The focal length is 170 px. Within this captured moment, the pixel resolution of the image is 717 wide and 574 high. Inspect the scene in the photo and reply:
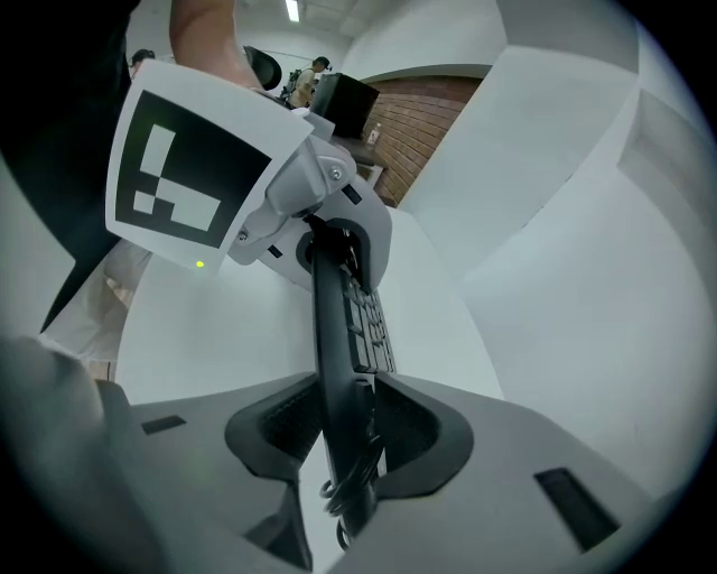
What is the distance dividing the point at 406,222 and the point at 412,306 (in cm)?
31.1

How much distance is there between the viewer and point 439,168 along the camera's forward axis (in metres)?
0.447

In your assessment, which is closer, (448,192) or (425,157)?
(448,192)

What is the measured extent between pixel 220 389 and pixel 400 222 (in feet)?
1.735

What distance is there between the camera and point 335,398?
8.4 centimetres

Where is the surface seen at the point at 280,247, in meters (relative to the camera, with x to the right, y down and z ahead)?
(-0.057, -0.030, 0.123)

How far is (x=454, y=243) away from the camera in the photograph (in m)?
0.409

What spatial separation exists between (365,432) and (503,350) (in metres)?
0.368

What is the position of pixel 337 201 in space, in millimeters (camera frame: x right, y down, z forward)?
(-10, -49, 92)

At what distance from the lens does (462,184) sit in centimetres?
38.0

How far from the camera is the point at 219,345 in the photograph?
15.0 cm

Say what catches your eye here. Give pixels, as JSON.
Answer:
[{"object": "keyboard", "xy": [337, 349]}]

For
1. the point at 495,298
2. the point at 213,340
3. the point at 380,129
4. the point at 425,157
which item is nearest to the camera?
the point at 213,340

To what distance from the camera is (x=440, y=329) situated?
0.936ft

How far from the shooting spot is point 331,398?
0.082 metres

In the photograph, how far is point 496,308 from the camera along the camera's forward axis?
0.303m

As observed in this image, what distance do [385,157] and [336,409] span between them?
147.2 cm

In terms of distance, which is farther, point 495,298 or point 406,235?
point 406,235
